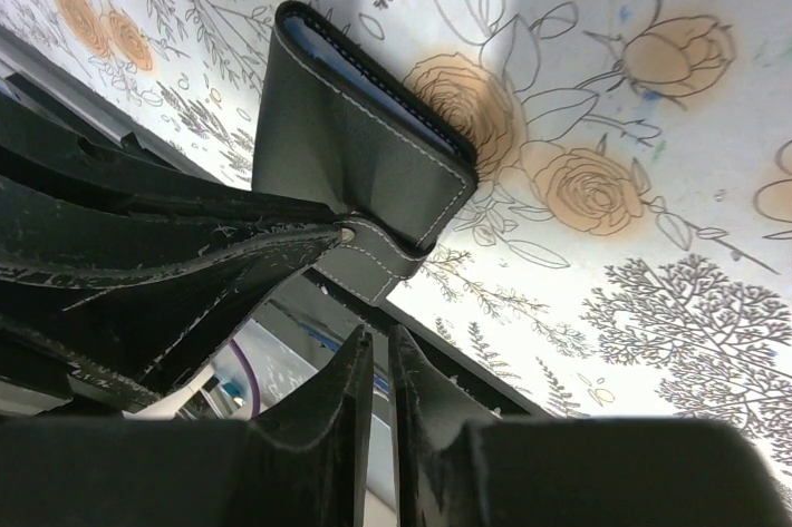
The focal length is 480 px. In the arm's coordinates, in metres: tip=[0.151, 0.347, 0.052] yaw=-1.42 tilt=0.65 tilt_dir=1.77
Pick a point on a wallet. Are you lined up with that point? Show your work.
Wallet: at (359, 150)
Spot straight below the gripper: (460, 240)
Gap right in the picture ≈ -0.031 m
Gap up in the picture ≈ 0.034 m
Picture right, in the arm's axes = (cos(yaw), sin(yaw)) = (cos(-1.42), sin(-1.42)) = (0.150, -0.989)
Picture up, in the arm's axes = (-sin(yaw), cos(yaw)) = (0.989, 0.150)
Move = gap right · picture right + gap up · picture up = -0.031 · (0.150, -0.989) + 0.034 · (0.989, 0.150) = (0.029, 0.036) m
Goal = tip + move = (0.151, 0.347) + (0.029, 0.036) = (0.180, 0.383) m
Length of the move = √(0.029² + 0.036²) = 0.046 m
Lined up (within 0.02 m)? 0.046 ≥ 0.02, so no
